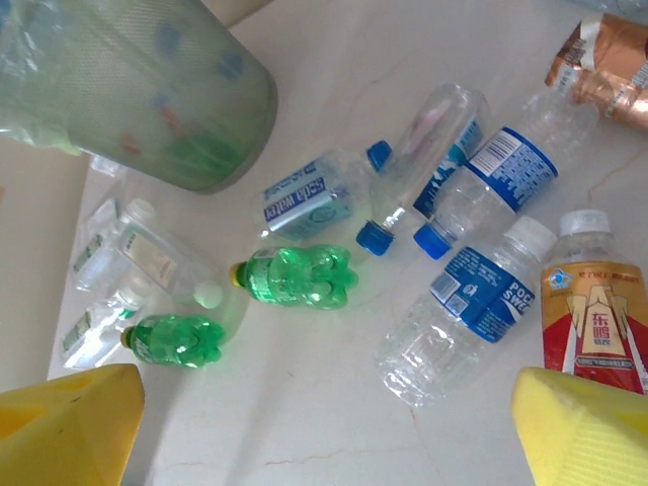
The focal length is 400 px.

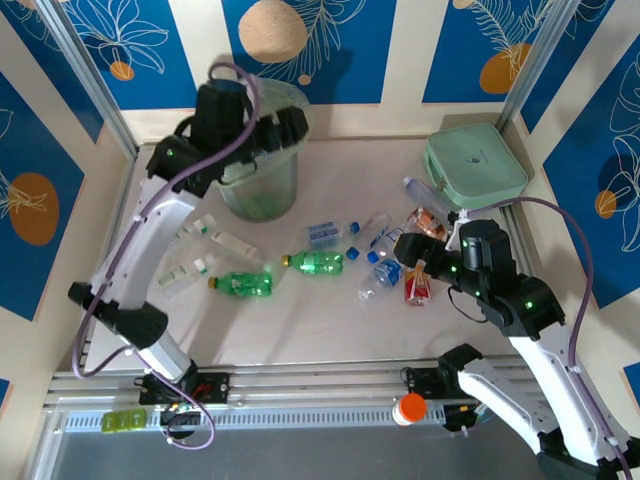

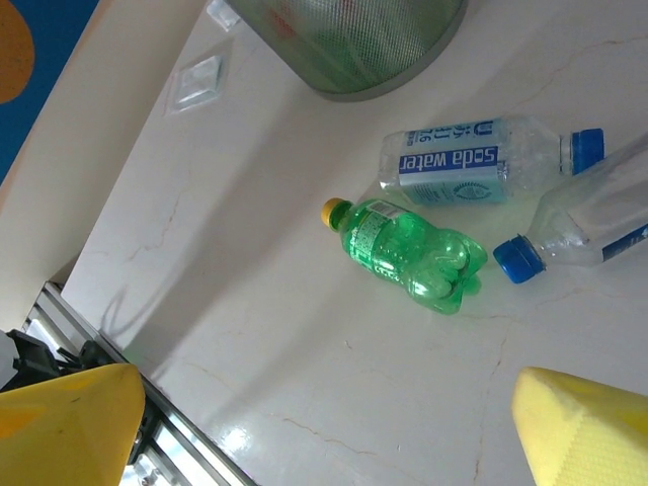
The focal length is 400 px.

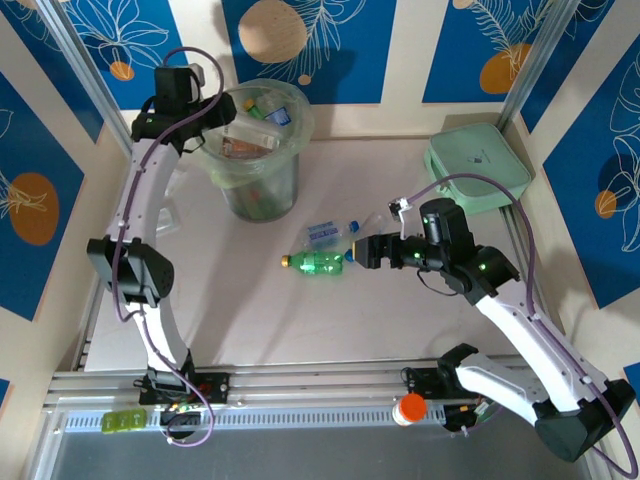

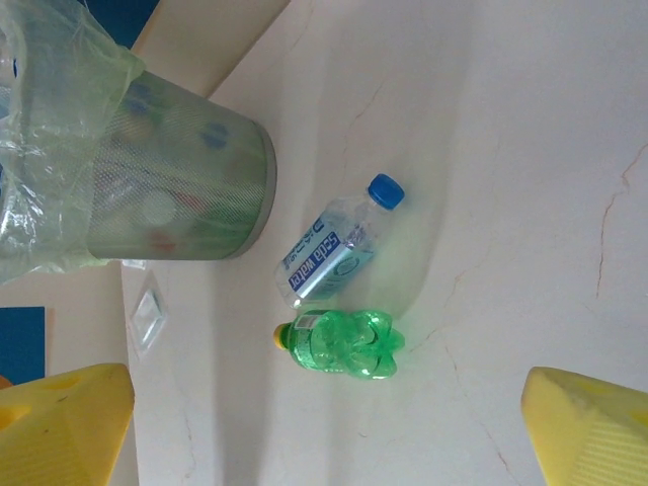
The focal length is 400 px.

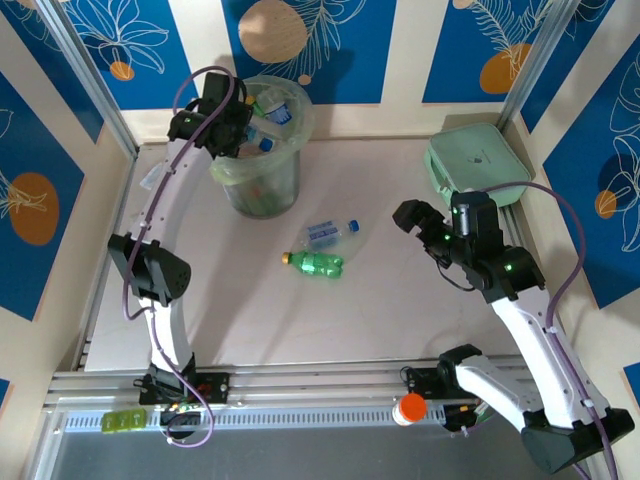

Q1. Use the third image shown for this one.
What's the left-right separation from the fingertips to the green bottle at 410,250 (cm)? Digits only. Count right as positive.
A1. +6.3

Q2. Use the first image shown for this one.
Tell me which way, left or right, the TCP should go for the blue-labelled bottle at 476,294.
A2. right

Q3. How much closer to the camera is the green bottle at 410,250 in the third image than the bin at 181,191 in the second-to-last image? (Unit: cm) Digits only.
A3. 13.1

